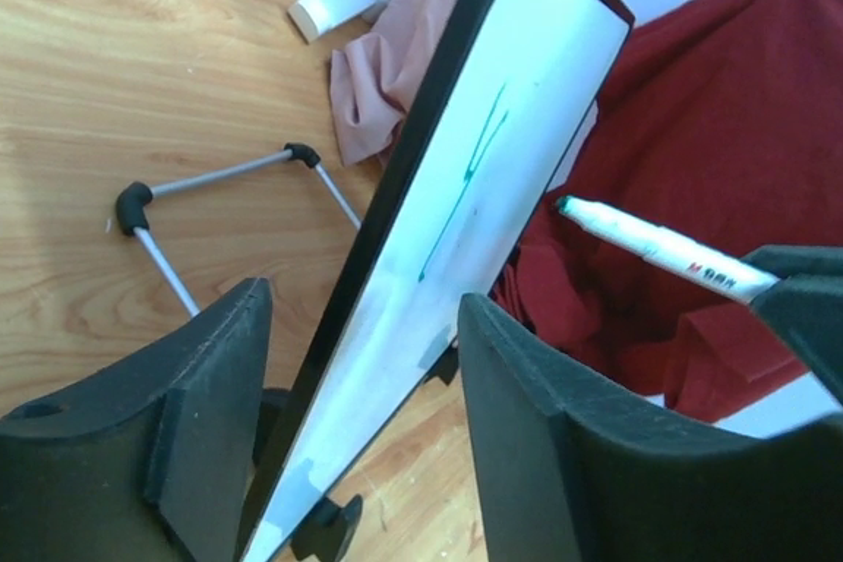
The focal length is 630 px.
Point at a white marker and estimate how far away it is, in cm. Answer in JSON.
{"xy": [657, 243], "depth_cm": 17.8}
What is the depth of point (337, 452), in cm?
21.8
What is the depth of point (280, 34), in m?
0.45
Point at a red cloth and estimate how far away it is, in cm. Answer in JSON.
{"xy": [782, 133], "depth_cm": 57.7}
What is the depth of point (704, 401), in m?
0.48
